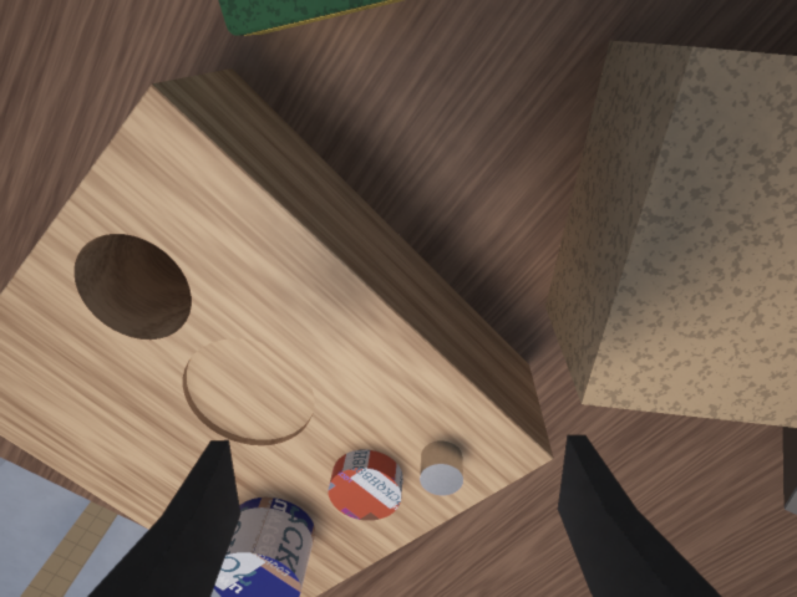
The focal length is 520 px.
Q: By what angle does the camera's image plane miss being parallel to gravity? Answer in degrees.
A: 62 deg
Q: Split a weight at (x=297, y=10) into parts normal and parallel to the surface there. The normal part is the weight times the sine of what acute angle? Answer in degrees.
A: 89 deg
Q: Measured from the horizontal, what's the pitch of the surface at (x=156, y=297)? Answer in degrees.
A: 90 deg
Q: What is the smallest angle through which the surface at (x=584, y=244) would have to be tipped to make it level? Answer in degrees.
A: 90 deg
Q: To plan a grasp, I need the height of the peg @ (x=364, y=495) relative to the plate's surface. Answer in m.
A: 0.01 m
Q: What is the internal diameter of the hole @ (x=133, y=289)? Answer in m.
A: 0.04 m
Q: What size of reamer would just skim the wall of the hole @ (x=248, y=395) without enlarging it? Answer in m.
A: 0.05 m
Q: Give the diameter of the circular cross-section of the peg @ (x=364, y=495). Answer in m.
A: 0.03 m
